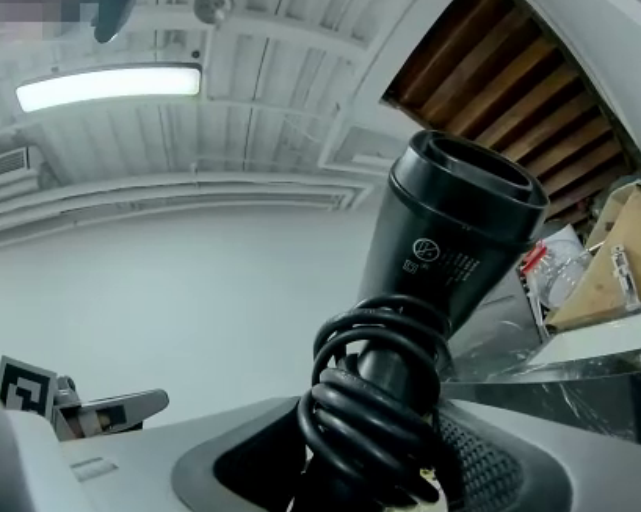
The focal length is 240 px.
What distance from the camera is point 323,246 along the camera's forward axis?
100.11 inches

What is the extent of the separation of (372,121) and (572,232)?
5.797ft

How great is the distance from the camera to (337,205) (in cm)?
274.3

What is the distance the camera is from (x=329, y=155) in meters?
2.106

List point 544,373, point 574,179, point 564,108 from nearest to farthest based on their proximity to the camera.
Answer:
point 544,373
point 564,108
point 574,179

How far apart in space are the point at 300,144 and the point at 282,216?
74.9 centimetres

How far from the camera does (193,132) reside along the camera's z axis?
1834mm

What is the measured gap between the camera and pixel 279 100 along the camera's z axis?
1.783 meters

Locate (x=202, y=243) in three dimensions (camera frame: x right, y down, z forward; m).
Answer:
(-1.082, -0.123, 2.149)

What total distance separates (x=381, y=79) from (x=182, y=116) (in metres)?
1.524

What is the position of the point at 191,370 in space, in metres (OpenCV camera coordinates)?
(-1.040, 0.865, 1.688)

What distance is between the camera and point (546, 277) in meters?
0.601

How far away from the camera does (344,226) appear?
8.983 feet

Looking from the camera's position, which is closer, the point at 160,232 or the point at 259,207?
the point at 160,232

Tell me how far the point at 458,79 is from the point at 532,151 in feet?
3.239

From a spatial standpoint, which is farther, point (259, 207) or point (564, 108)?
point (259, 207)

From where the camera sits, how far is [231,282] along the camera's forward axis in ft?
6.843

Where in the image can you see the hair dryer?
(449, 240)
